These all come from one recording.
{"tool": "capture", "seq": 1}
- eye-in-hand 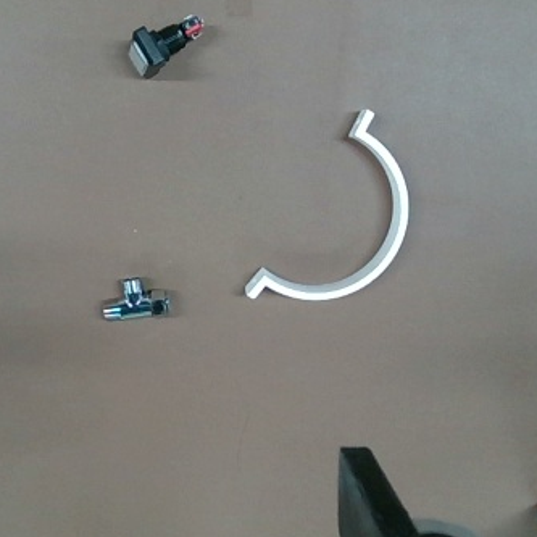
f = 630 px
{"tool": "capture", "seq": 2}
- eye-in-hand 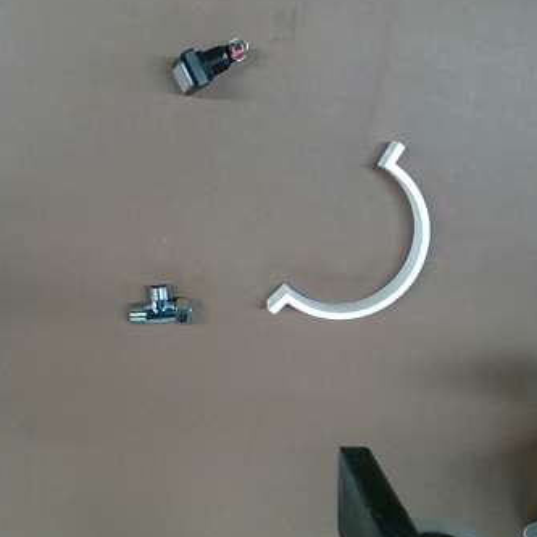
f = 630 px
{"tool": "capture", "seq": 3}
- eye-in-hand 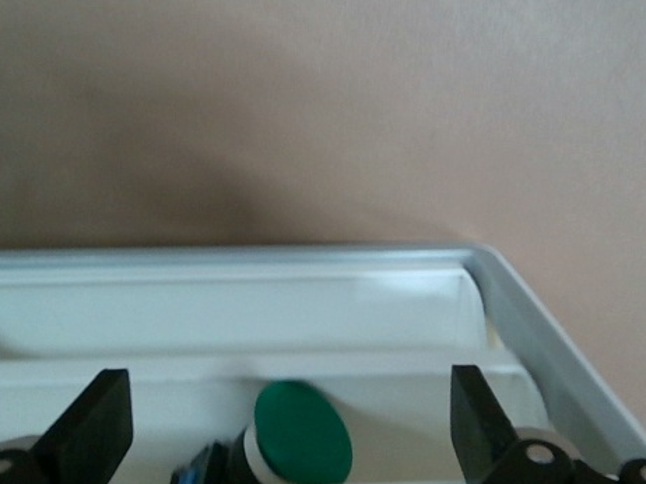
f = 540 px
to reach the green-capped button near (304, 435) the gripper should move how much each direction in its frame right: 0.2 centimetres, then down: 2.2 centimetres, then forward: 0.7 centimetres
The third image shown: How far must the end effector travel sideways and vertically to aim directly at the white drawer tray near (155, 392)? left: 4.9 centimetres, then down: 1.4 centimetres
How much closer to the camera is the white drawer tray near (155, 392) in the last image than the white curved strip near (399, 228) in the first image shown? 37.2 centimetres
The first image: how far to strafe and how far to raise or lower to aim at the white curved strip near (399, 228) right: 18.9 centimetres, then up: 2.8 centimetres
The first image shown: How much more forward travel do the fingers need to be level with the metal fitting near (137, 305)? 39.4 centimetres
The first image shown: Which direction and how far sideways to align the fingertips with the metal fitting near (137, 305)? left: 4.3 centimetres
